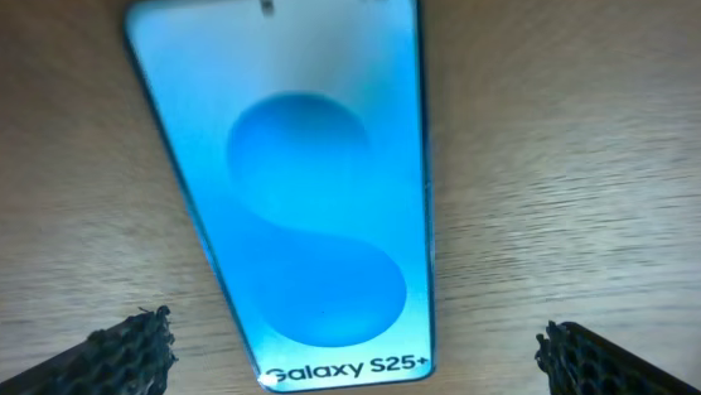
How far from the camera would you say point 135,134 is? roughly 12.5 centimeters
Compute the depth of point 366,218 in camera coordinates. roughly 12.8 centimeters
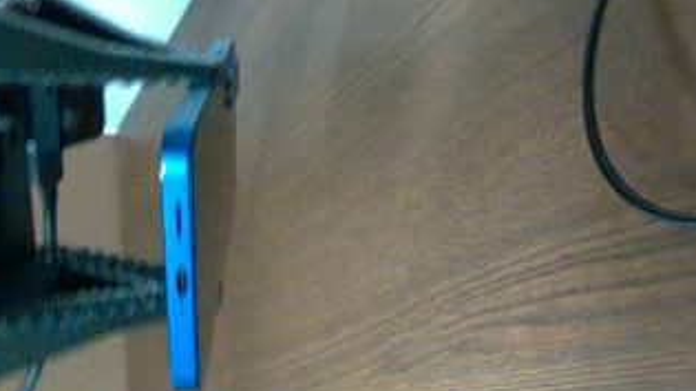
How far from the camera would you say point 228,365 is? roughly 63.8 centimeters
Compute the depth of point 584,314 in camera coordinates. roughly 28.9 centimeters
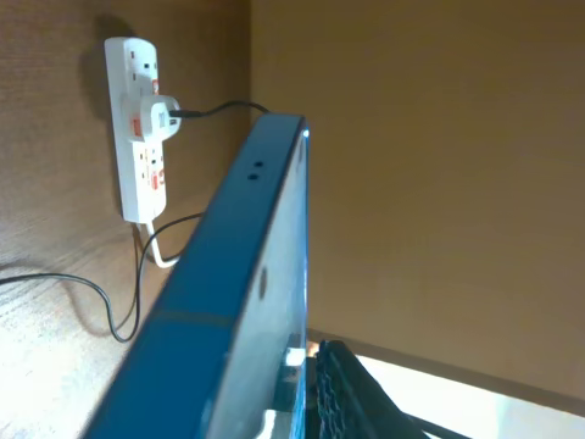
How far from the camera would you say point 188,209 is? roughly 62.9 centimeters
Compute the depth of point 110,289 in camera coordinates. roughly 47.2 centimeters
